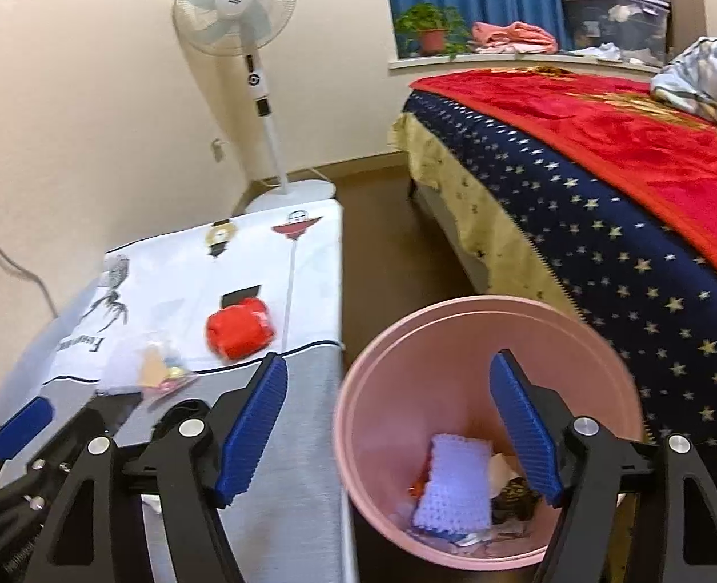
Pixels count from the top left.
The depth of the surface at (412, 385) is 35.5 cm.
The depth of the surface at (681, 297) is 15.3 cm.
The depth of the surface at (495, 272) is 43.5 cm.
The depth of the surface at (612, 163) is 24.4 cm.
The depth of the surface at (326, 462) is 23.0 cm.
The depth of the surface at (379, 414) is 32.3 cm.
